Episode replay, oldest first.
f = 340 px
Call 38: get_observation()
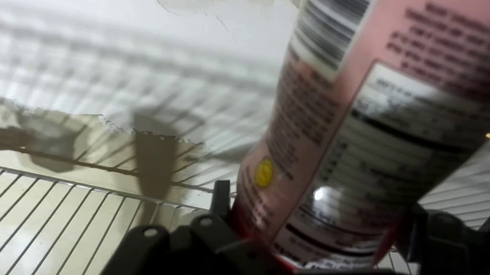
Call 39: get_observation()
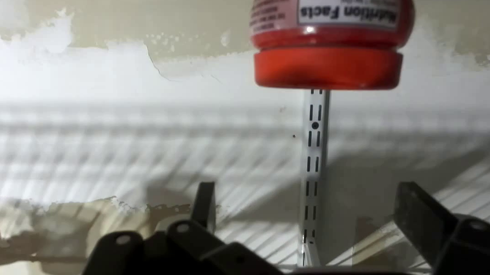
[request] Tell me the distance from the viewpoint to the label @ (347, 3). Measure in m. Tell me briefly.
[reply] Maybe 0.119 m.
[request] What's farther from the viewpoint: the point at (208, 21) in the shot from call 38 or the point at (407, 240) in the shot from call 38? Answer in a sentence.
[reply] The point at (208, 21) in the shot from call 38 is the more distant one.
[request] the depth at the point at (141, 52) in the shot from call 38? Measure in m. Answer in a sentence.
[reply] The depth is 0.396 m.
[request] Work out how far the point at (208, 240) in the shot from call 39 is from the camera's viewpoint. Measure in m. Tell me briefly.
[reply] 0.104 m or so.
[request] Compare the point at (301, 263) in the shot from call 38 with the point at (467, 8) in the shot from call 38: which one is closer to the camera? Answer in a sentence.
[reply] The point at (467, 8) in the shot from call 38 is closer to the camera.
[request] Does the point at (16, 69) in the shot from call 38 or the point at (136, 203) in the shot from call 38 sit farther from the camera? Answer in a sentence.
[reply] It would be the point at (136, 203) in the shot from call 38.
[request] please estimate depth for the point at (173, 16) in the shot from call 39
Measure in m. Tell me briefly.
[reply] Maybe 0.406 m.
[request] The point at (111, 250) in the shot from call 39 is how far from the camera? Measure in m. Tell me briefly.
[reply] Estimated at 0.098 m.
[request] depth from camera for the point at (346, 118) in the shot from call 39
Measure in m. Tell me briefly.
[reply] 0.408 m.
